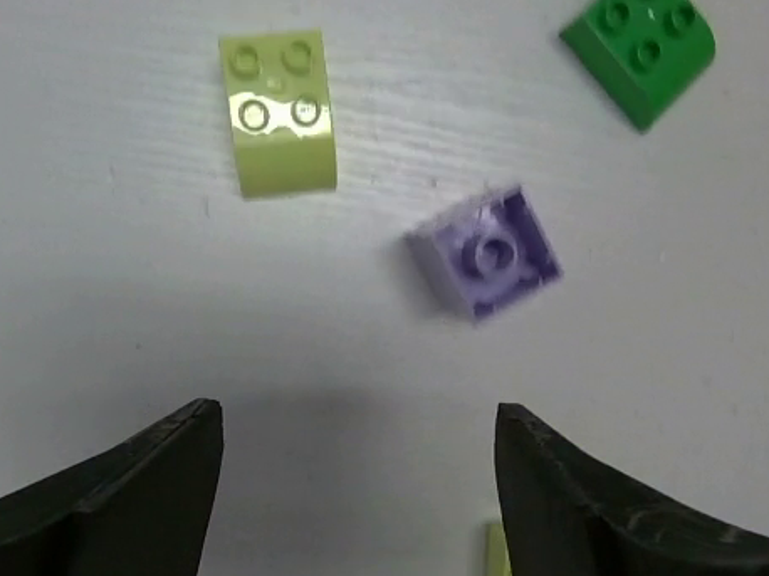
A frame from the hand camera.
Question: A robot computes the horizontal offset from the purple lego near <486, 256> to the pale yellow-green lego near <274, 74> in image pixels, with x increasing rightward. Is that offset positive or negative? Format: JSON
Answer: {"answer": "negative"}

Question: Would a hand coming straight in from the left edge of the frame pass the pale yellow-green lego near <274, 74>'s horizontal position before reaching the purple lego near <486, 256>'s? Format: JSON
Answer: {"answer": "yes"}

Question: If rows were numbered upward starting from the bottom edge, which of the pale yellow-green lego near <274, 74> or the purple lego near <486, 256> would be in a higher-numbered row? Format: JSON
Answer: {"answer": "the pale yellow-green lego"}

